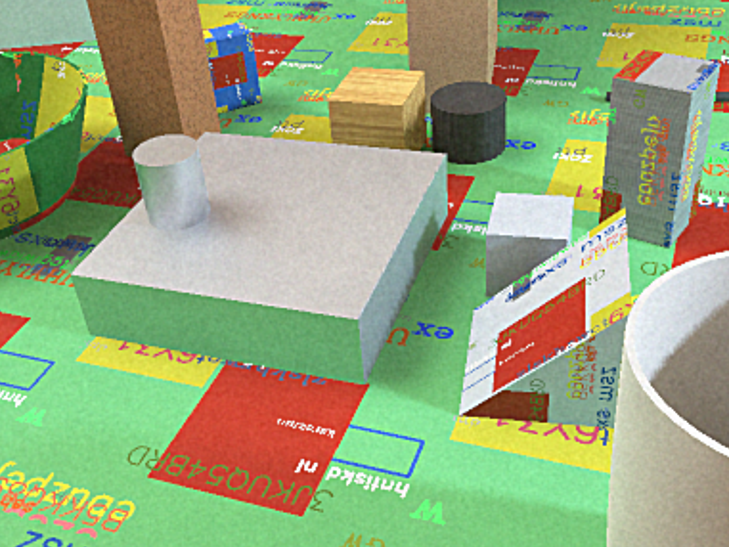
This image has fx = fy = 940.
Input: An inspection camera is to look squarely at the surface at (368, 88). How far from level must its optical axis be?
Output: approximately 90 degrees
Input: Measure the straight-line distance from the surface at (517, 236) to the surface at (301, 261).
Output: approximately 0.088 metres
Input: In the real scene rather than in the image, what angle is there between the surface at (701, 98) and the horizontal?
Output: approximately 89 degrees
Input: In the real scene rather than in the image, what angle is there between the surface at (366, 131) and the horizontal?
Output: approximately 90 degrees
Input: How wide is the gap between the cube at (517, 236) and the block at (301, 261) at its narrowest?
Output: approximately 0.030 metres
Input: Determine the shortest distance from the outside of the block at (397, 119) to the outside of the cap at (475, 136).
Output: approximately 0.005 metres
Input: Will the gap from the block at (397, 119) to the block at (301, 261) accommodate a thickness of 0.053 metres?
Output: no
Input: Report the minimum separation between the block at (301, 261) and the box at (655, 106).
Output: approximately 0.071 metres
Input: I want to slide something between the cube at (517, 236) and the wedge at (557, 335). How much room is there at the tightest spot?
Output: approximately 0.007 metres
